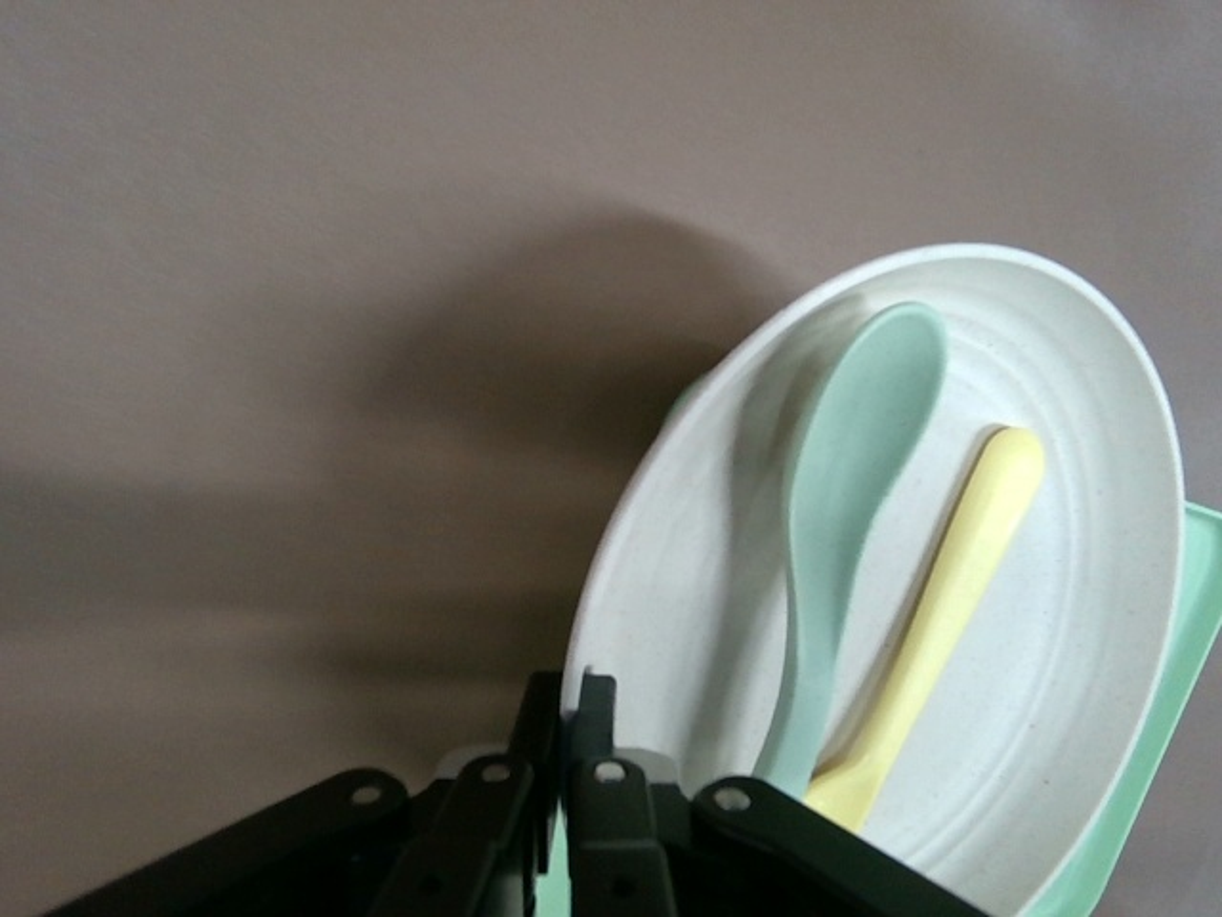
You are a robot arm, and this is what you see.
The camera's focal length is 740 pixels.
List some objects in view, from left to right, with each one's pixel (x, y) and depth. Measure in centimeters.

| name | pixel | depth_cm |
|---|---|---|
| mint green spoon | [869, 413] | 16.5 |
| yellow utensil | [1007, 474] | 19.8 |

